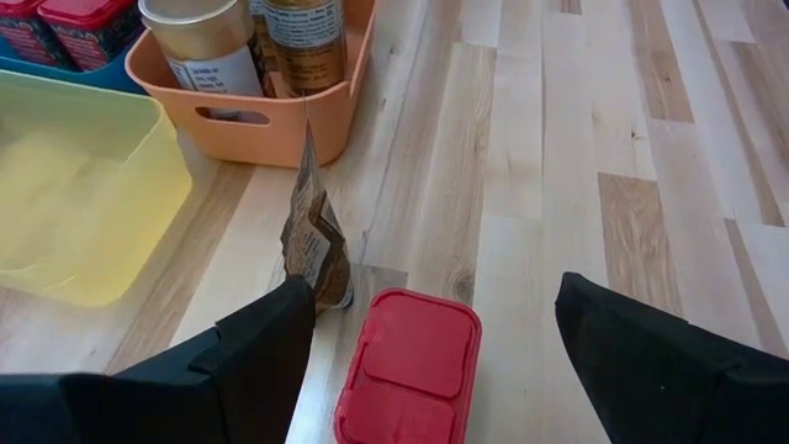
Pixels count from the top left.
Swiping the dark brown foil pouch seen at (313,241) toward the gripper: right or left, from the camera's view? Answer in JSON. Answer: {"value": "right"}
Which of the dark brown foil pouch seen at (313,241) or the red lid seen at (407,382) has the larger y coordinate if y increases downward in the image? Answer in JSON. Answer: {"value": "the red lid"}
